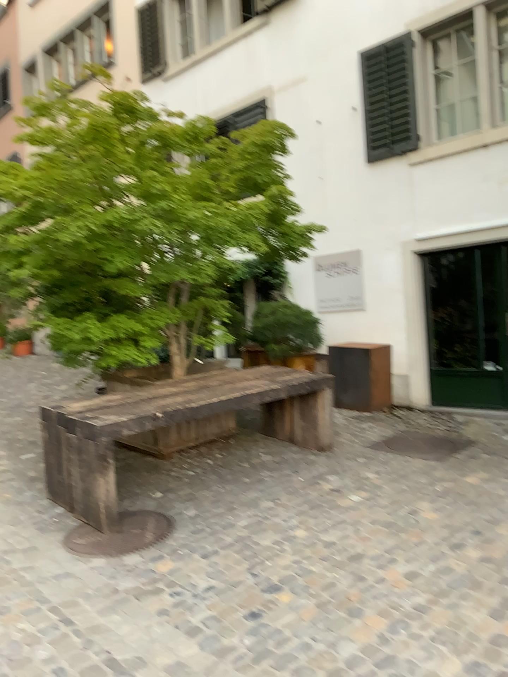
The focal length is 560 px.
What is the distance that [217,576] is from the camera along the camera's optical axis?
312 centimetres

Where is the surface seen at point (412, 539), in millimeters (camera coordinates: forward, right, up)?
(3459, 966, -1244)

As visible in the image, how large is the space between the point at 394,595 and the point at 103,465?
202 cm

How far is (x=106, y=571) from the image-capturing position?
3230 mm

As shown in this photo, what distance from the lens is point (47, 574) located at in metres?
3.22

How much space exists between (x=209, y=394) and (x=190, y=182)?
67.9 inches

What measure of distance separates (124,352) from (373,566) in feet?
8.75

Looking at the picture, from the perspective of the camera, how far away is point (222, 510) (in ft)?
13.2

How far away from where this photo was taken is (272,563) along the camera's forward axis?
3236 millimetres

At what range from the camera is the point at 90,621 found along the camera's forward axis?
272cm

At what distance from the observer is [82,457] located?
393 centimetres

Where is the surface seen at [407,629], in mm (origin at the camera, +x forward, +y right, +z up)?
(2559, 691, -1328)

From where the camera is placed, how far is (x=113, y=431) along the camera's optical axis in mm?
3871

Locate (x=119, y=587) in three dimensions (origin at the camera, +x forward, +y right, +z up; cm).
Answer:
(305, -73, -135)

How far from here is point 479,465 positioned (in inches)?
189

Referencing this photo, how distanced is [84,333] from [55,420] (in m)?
0.74

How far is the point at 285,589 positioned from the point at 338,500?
1281mm
